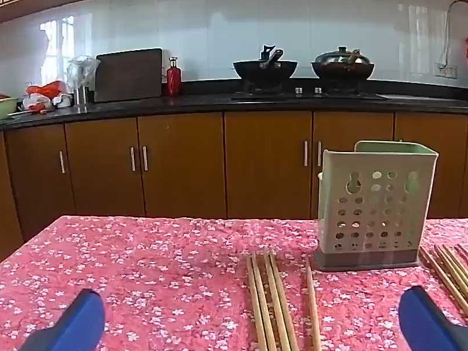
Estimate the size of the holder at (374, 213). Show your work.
True size ≈ 15.9 cm
Edges: (371, 269), (380, 140)
Size in the image = √((380 - 371)² + (269 - 140)²) = 129 px
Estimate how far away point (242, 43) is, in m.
1.914
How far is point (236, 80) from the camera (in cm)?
197.0
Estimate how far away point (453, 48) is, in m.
1.898
